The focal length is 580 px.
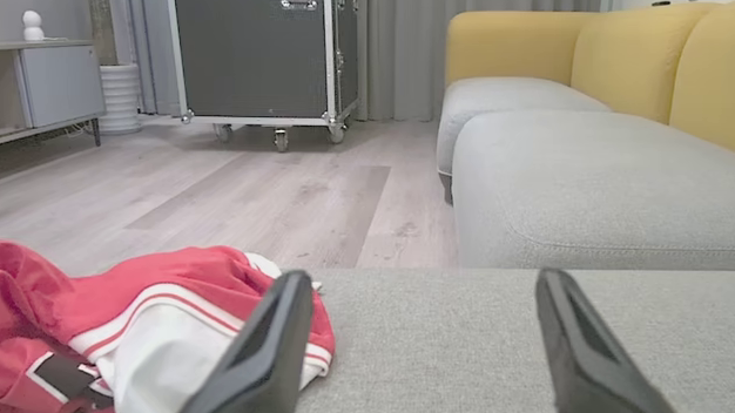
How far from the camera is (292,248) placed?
5.290ft

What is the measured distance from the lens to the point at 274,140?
122.70 inches

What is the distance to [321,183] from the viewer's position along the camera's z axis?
226.8 centimetres

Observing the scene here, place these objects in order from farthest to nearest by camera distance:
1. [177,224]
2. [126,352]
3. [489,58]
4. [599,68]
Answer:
1. [489,58]
2. [599,68]
3. [177,224]
4. [126,352]

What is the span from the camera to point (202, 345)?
284 mm

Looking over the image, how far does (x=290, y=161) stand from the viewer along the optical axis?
263.1 centimetres

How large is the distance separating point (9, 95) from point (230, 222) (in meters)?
1.313

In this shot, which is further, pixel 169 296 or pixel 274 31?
pixel 274 31

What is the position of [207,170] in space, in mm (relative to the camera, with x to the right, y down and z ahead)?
(-656, -144, 2460)

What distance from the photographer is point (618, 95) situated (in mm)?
2057

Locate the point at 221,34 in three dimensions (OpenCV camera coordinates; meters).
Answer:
(-0.649, -0.770, 2.699)

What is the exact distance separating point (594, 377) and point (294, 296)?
0.048 m

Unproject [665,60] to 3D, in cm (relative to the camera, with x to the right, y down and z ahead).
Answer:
(88.9, -43.9, 166.5)

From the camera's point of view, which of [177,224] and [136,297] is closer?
[136,297]

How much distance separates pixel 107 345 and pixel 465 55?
111.49 inches

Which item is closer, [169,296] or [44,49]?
[169,296]

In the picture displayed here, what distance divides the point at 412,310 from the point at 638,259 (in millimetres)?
377

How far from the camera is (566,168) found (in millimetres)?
900

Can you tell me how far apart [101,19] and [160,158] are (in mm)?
1076

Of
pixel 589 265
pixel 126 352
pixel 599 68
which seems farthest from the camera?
pixel 599 68

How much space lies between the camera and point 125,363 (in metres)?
0.274

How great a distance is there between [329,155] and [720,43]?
1728 millimetres

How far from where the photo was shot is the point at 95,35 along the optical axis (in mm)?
3246
